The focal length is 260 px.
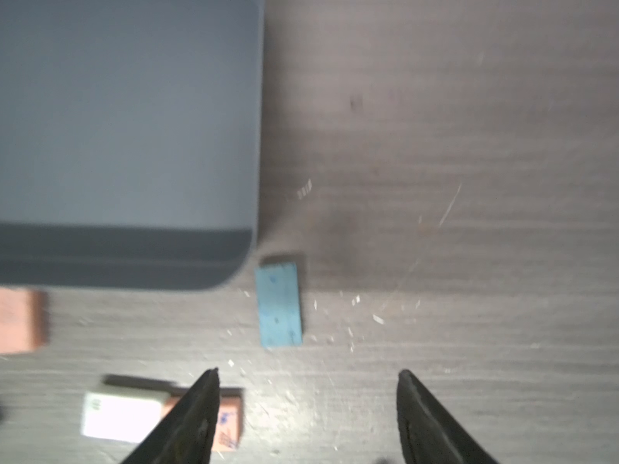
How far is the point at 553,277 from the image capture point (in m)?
0.16

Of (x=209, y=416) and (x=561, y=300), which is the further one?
(x=561, y=300)

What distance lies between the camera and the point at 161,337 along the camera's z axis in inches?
6.59

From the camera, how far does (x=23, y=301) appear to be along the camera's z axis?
6.24 inches

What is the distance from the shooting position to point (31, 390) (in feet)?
0.55

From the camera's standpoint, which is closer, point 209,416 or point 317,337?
point 209,416

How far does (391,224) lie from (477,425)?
12.8 centimetres

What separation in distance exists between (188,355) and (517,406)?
209mm

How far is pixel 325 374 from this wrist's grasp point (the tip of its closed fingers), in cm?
7.6

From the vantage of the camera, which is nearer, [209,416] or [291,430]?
[209,416]

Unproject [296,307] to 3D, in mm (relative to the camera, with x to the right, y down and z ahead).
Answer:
(-8, 43, 161)

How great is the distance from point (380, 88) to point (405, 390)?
0.16 meters

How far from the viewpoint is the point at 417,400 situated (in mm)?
73

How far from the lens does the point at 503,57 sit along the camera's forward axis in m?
0.17

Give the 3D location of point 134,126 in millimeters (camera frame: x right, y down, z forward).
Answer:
(-112, -63, 170)

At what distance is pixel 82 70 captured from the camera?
17.3 centimetres

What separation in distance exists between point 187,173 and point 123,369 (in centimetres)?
12.3

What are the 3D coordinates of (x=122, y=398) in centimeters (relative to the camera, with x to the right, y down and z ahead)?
(-11.4, 9.5, 16.1)

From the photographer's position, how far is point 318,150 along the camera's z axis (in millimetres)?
169

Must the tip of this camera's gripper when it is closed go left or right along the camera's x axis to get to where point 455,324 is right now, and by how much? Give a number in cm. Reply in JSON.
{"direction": "right", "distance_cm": 9.0}

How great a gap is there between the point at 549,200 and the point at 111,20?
12.01 inches

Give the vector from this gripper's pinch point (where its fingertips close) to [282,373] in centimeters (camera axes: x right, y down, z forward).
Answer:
(-2.0, 3.2, 6.9)

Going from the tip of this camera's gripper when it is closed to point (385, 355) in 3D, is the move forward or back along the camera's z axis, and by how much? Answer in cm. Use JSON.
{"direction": "forward", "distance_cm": 6.8}

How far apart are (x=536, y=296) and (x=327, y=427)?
153 mm

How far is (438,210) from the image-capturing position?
165 millimetres
